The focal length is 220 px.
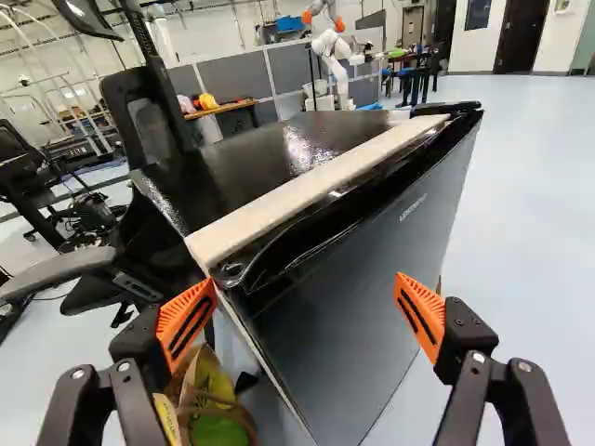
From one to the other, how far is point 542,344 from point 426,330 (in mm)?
1017

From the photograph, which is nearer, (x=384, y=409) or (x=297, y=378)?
(x=297, y=378)

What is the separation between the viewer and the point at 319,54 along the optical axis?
2.26 meters

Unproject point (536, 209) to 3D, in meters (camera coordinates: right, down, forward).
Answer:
(1.395, -0.147, 1.309)

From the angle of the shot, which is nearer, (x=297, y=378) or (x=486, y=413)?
(x=297, y=378)

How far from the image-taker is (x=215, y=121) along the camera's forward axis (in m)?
2.76

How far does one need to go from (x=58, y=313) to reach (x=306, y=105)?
8.909 feet

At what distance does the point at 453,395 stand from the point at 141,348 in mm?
140

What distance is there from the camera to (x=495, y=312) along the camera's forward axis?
858 mm

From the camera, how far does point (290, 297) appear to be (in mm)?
167

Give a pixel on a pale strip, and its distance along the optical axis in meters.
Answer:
(307, 191), 0.203 meters

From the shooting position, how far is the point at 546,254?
104.2 centimetres

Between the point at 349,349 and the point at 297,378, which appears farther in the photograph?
the point at 349,349

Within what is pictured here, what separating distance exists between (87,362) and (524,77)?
8023mm

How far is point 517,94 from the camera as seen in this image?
3.60m

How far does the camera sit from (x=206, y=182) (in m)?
0.27

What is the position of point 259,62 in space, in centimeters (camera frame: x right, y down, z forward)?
(-57.0, -205.6, 262.3)

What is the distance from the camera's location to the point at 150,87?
1.752 ft
